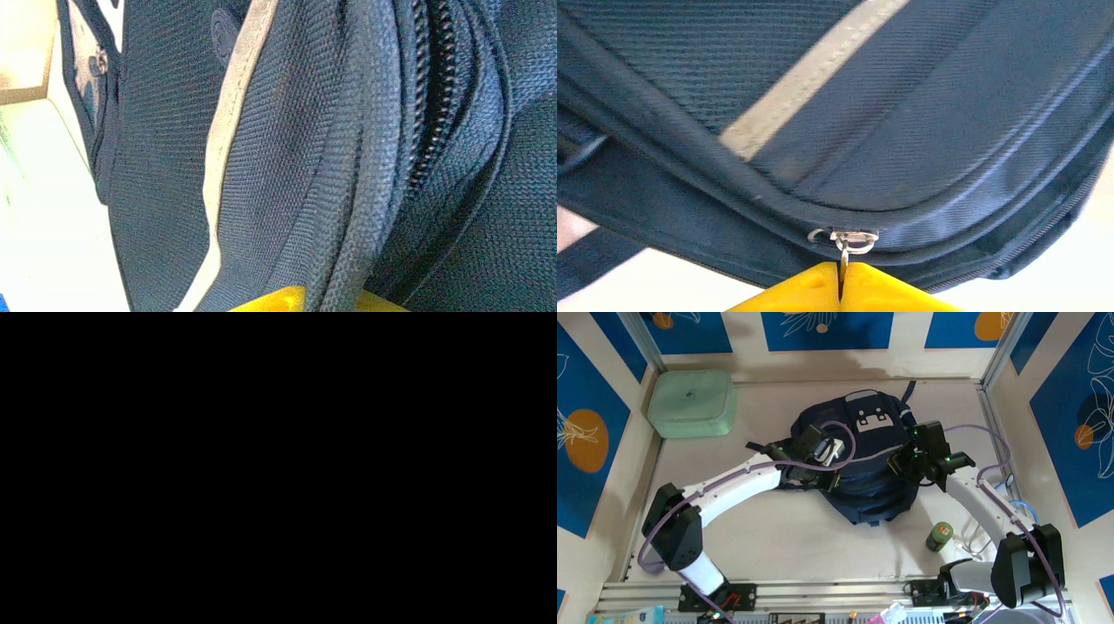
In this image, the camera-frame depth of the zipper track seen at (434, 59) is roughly 73 mm.
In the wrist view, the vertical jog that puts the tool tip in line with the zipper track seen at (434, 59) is 58 mm up.
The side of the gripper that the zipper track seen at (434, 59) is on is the right.
